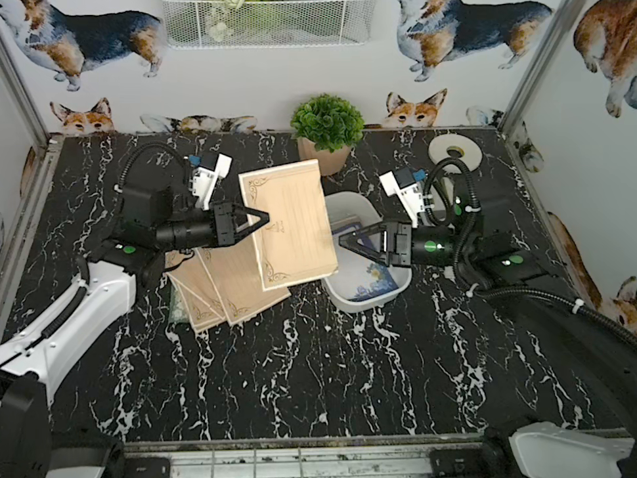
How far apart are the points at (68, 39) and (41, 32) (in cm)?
5.6
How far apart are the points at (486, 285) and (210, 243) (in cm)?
36.6
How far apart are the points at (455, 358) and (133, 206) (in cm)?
63.7
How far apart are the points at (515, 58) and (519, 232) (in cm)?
39.7
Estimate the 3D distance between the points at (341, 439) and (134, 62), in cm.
86.1
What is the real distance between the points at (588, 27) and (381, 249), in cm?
71.1
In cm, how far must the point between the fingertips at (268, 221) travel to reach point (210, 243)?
10.5
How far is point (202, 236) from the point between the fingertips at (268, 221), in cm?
11.7
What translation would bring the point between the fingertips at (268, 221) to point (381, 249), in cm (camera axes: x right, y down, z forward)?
15.4, 3.1, -8.7
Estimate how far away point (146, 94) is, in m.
1.16
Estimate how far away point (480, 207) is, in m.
0.62
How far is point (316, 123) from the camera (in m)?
1.02
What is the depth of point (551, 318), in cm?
53.7
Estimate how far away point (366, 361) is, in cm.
87.4
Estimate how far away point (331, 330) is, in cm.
91.4
